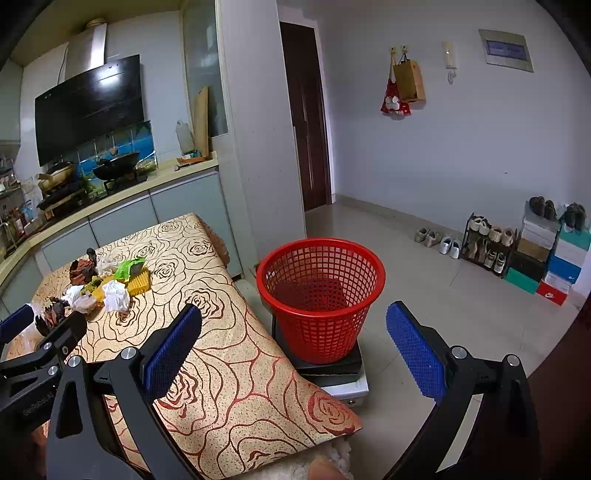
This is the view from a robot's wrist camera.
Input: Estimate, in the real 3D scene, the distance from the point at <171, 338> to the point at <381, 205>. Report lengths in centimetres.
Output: About 221 centimetres.
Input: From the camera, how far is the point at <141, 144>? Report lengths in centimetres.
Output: Estimated at 121 centimetres.
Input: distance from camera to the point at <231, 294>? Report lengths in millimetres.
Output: The point at <231, 294> sits about 321 millimetres away.
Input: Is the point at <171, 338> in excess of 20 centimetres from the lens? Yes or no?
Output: no
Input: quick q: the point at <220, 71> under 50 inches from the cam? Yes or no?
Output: yes
